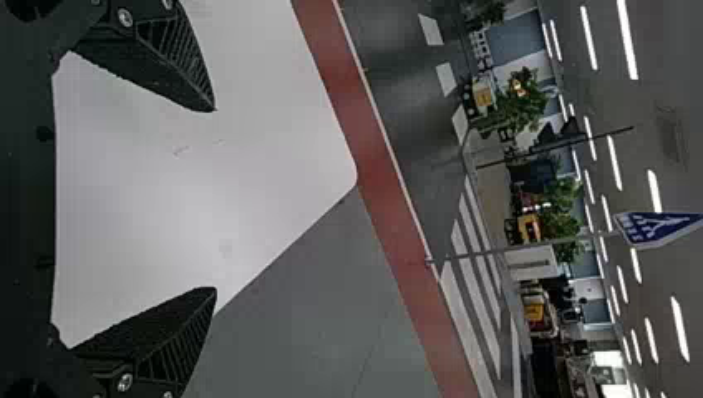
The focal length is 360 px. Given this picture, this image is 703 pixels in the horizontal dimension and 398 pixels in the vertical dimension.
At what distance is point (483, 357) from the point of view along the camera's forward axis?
4.51 meters

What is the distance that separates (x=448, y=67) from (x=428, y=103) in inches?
122.05

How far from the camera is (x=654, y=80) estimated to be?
4662mm

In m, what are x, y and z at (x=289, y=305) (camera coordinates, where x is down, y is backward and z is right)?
(0.491, -1.625, -0.306)

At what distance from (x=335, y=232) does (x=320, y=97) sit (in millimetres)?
1594

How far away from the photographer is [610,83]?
261.95 inches

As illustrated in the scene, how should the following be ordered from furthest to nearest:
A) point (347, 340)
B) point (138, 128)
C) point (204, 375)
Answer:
point (347, 340), point (204, 375), point (138, 128)

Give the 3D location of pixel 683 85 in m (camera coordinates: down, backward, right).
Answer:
(-1.238, -3.944, 3.608)

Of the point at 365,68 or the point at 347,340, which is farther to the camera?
the point at 365,68

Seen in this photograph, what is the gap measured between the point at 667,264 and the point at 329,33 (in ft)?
23.59

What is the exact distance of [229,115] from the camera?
0.38 metres

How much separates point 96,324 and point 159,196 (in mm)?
105

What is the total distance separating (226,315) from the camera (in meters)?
1.32

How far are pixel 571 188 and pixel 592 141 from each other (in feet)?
11.31

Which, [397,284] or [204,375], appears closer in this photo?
[204,375]

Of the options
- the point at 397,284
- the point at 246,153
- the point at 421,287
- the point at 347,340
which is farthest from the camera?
the point at 421,287

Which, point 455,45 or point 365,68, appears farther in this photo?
point 455,45

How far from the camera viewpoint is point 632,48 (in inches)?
198.16

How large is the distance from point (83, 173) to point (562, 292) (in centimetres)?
1193.4

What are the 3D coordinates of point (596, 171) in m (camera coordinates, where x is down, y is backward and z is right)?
(-0.725, -10.012, 6.703)

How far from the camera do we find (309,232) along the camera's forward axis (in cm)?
188.0

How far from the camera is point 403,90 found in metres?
4.24

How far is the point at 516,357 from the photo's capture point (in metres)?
6.63
